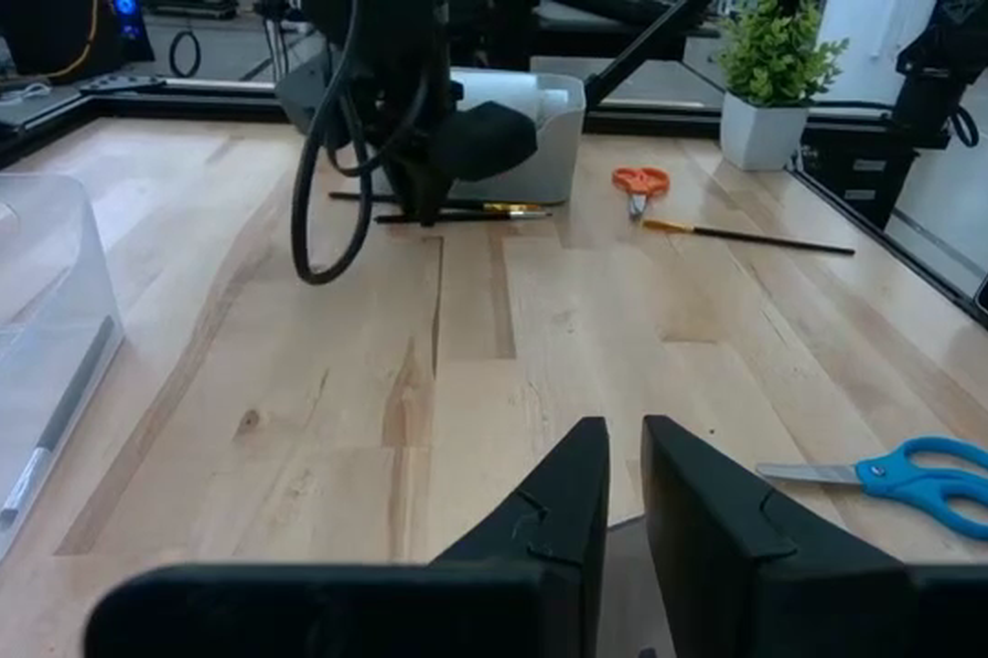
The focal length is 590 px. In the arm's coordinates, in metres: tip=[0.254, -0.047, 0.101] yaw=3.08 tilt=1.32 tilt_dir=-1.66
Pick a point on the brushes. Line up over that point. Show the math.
Brushes: at (494, 216)
Going straight down, the gripper lands: below the image
Offset right in the image ≈ -0.061 m
Offset up in the image ≈ 0.350 m
Image right, in the arm's axes = (cos(yaw), sin(yaw)) = (cos(3.08), sin(3.08)) = (-0.998, 0.062)
Image up, in the arm's axes = (-sin(yaw), cos(yaw)) = (-0.062, -0.998)
Move = offset right × image right + offset up × image up = -0.061 × (-0.998, 0.062) + 0.350 × (-0.062, -0.998) = (0.039, -0.353) m
Goal = tip + move = (0.254, -0.047) + (0.039, -0.353) = (0.293, -0.400) m
Length of the move = √(0.039² + (-0.353)²) = 0.355 m
Already lined up (within 0.02 m)? 0.355 ≥ 0.02, so no
